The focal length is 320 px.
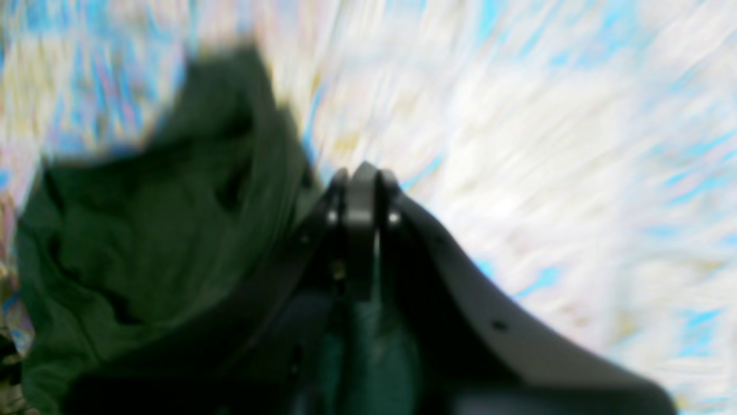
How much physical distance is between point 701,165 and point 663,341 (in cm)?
8.8

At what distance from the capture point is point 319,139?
17.8 cm

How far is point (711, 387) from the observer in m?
0.138

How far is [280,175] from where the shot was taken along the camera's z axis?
169 mm

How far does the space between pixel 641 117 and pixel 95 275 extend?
0.303 meters

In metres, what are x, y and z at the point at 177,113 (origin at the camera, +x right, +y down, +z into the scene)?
(-0.110, -0.054, 0.180)

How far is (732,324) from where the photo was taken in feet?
0.462

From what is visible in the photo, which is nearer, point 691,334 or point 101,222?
point 691,334

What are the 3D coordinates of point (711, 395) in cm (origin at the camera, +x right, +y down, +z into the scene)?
(15.4, 8.4, 13.8)

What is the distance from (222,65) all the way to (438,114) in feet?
0.426

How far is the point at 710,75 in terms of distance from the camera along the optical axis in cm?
15.8

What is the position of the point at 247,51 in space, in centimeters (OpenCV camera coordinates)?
(-7.3, -9.4, 18.9)

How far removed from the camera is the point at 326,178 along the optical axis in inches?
6.71

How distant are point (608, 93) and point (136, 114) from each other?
27.2cm

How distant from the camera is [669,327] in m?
0.144

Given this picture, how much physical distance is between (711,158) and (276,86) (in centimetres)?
23.0

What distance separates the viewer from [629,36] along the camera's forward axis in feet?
0.544

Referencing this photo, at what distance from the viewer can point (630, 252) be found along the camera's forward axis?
0.151 m

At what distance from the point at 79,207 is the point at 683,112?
12.98 inches
